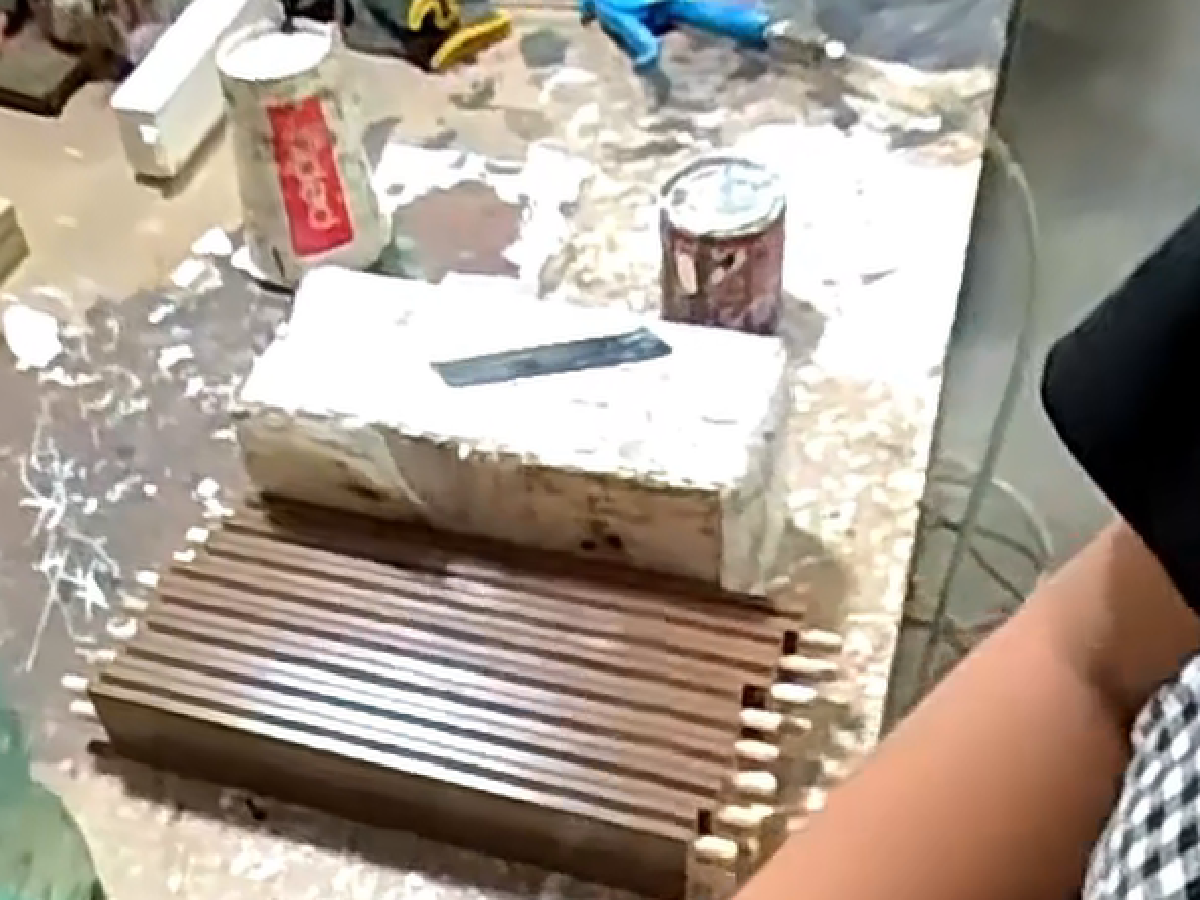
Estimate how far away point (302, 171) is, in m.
0.807
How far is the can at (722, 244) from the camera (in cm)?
79.5
